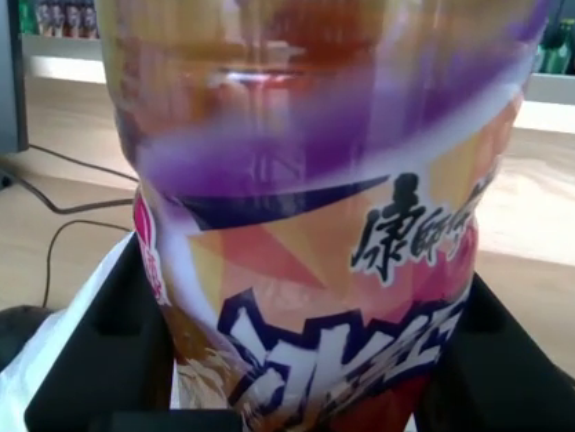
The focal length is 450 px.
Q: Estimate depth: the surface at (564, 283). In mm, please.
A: That's 468 mm.
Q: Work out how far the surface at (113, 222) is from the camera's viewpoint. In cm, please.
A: 49.7 cm or so.
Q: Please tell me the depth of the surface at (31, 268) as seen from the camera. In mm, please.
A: 416 mm or so.
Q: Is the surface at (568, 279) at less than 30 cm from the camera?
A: No.
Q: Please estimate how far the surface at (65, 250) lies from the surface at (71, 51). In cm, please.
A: The distance is about 20.6 cm.
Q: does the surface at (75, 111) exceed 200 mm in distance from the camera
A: Yes.
